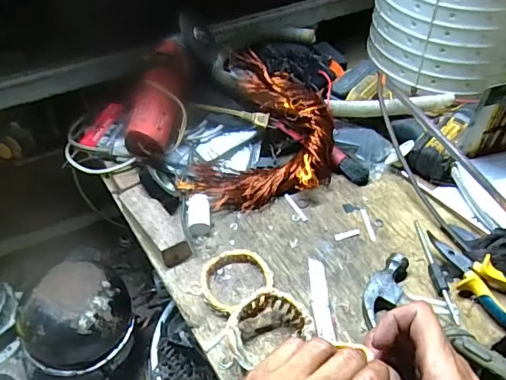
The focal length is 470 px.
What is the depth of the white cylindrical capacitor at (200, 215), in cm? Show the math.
Edges: (197, 194), (199, 236)
Physical size ≈ 5.9 cm
Apparent size = √((199 - 197)² + (236 - 194)²) = 42 px
Depth = focal length × physical size / apparent size = 470 × 5.9 / 42 = 66.0 cm
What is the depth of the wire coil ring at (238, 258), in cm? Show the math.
Edges: (204, 298), (264, 260)
Physical size ≈ 8.9 cm
Apparent size = √((264 - 204)² + (298 - 260)²) = 71 px
Depth = focal length × physical size / apparent size = 470 × 8.9 / 71 = 58.9 cm
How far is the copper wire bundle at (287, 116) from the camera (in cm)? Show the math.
Edges: (292, 74), (234, 209)
Physical size ≈ 21.3 cm
Apparent size = √((292 - 234)² + (209 - 74)²) = 147 px
Depth = focal length × physical size / apparent size = 470 × 21.3 / 147 = 68.1 cm
